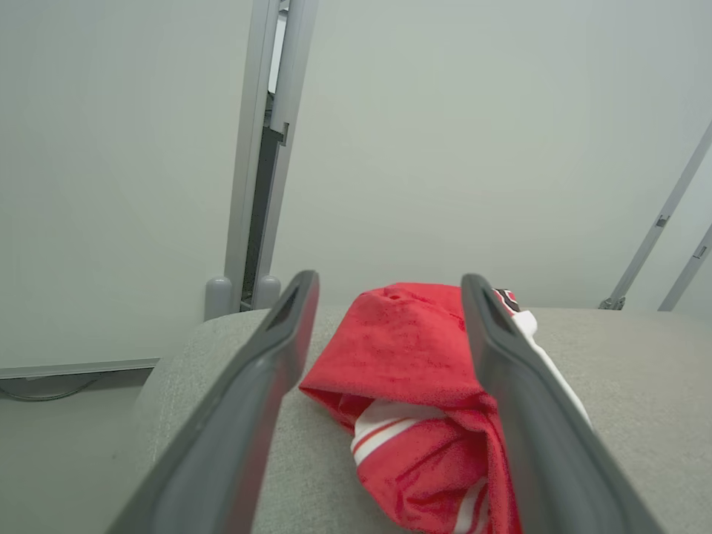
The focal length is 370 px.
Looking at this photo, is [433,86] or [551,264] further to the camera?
[551,264]

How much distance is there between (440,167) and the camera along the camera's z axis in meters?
0.648

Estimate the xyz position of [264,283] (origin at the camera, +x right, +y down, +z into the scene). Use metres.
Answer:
(-0.157, 0.029, 0.645)

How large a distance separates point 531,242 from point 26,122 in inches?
35.37

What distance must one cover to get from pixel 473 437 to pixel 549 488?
13.4 centimetres

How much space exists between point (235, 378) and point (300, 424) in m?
0.196

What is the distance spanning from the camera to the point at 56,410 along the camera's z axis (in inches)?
24.14

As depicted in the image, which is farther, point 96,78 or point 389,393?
point 96,78

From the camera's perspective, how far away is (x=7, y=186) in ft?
1.500

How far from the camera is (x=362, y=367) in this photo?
0.722 feet

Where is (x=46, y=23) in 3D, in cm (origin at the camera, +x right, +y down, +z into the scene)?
(-32.9, -25.9, 39.6)

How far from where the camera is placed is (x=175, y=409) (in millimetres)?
270

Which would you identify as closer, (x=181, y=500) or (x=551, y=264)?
(x=181, y=500)

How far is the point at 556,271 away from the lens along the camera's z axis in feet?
3.049

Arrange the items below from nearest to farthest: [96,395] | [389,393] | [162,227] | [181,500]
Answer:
[181,500] < [389,393] < [162,227] < [96,395]

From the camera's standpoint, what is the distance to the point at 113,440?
58.7 cm

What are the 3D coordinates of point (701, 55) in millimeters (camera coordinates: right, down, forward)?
(785, -484, 715)

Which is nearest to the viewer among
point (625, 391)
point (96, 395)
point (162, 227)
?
point (625, 391)

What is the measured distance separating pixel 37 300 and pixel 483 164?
2.430ft

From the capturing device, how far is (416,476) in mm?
170

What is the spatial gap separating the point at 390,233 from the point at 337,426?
1.556 feet

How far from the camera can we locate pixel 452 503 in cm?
16.8

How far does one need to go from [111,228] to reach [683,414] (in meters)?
0.725
